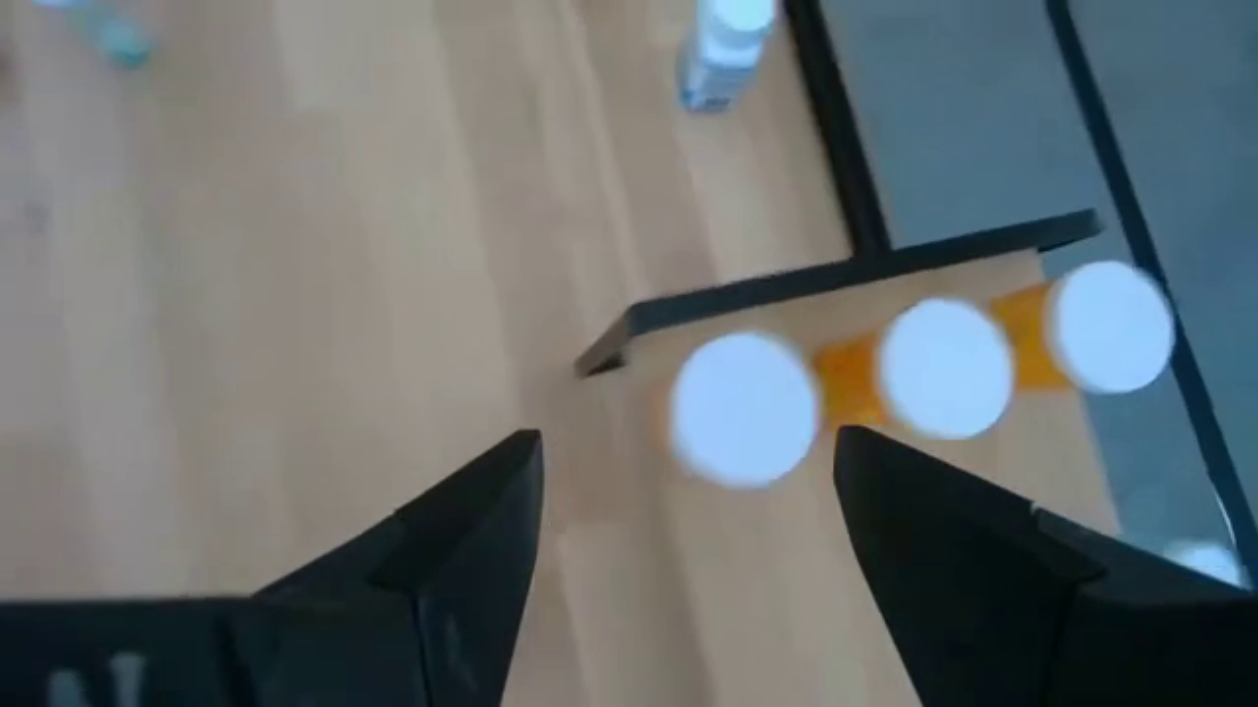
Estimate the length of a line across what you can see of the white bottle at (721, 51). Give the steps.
Real size ≈ 4.3 cm
Endpoints: (689, 40), (756, 63)
Size in pixels = √((756 − 689)² + (63 − 40)²) = 71 px
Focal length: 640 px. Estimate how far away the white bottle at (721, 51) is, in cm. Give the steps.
Distance = focal length × real size / size in pixels = 640 × 4.3 / 71 = 38.8 cm
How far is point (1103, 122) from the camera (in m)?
1.549
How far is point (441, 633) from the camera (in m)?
0.065
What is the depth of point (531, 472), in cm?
9.5
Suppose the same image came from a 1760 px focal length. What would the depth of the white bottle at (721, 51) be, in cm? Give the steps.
Distance = focal length × real size / size in pixels = 1760 × 4.3 / 71 = 106.6 cm
